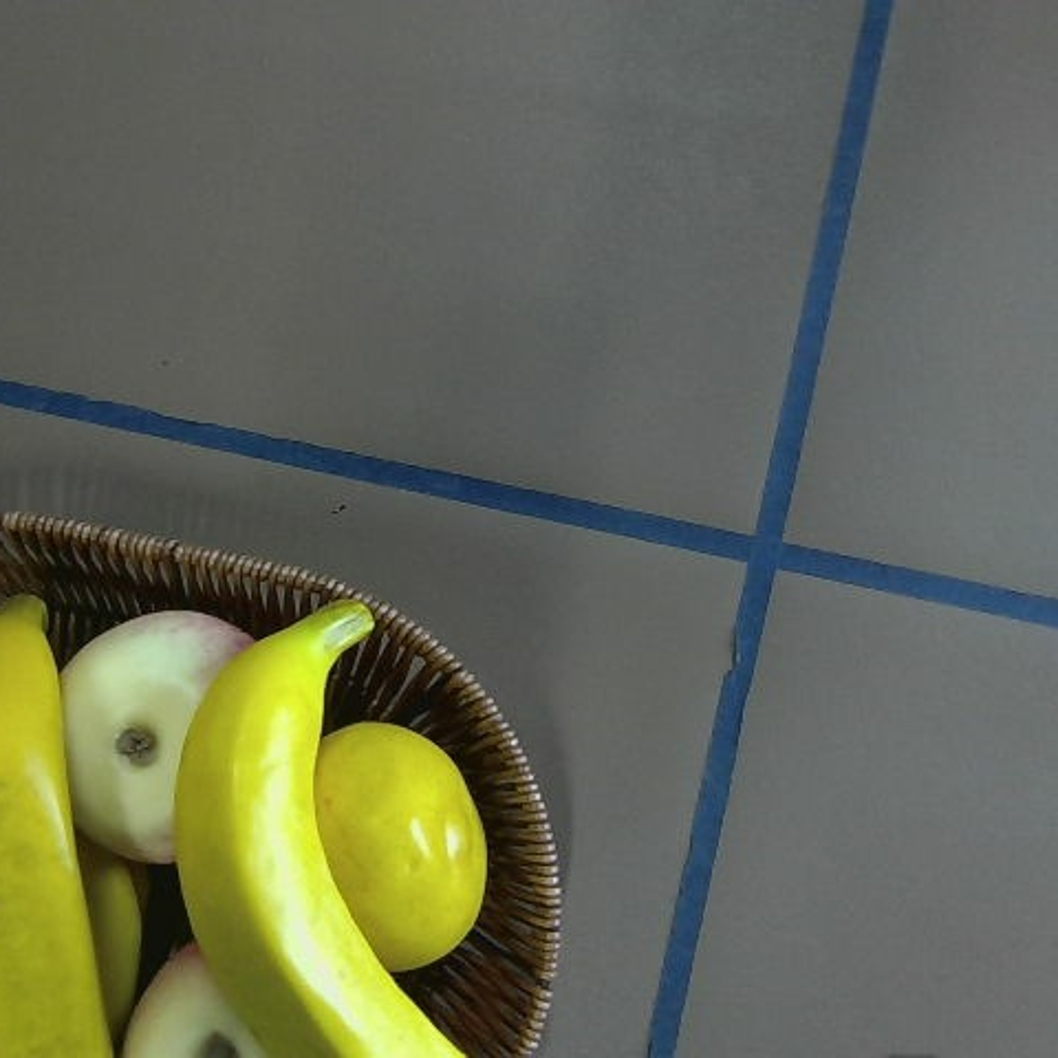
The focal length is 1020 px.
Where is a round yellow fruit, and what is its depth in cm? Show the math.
Location: (400, 816)
Edge pixels: (365, 722), (442, 954)
Apparent size = √((442 - 365)² + (954 - 722)²) = 244 px
Actual size ≈ 7.4 cm
Distance = focal length · actual size / apparent size = 1020 · 7.4 / 244 = 30.9 cm
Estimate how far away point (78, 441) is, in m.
0.398
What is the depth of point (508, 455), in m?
0.385
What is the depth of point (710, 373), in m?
0.381
